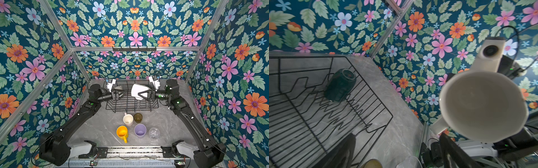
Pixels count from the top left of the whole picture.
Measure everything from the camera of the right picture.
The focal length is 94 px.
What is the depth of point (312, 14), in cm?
36.2
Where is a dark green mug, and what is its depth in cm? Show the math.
Pixel: (340, 85)
Opposite edges: (329, 100), (350, 70)
Span in pixels = sqrt((350 - 329)^2 + (100 - 70)^2) = 37 px
Actual span ≈ 13.0 cm
Distance from the camera = focal length * actual span / span in pixels = 94 * 13.0 / 37 = 33.0 cm
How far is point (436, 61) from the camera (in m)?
0.705
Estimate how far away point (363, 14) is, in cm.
50.8
